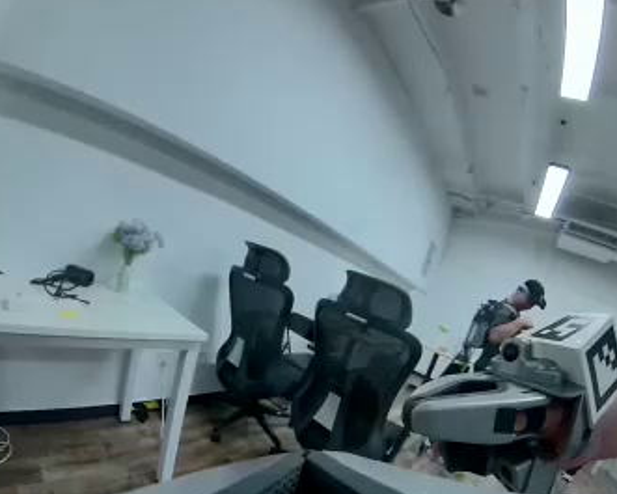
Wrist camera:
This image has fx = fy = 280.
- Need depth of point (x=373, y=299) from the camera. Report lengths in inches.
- 44.5in
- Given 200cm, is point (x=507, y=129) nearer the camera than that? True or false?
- false
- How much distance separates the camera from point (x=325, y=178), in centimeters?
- 219.1cm
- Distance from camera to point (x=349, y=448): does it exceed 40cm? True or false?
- true
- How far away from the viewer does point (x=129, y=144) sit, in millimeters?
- 1255mm
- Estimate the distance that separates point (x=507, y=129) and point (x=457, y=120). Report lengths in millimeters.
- 677mm
